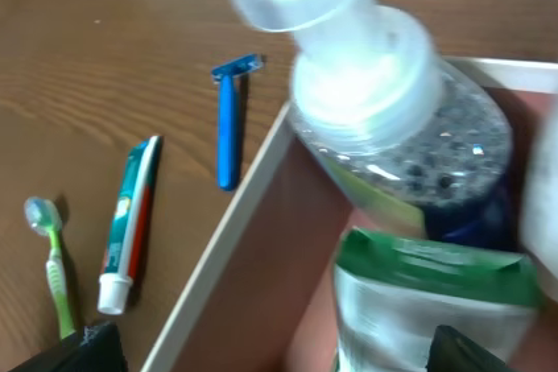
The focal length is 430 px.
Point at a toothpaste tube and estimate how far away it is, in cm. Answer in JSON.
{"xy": [122, 257], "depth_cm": 29.2}
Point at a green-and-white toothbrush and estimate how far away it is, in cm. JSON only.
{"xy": [40, 209], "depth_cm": 36.5}
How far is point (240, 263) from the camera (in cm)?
17.3
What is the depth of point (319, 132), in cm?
12.8
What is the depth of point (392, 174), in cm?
12.7
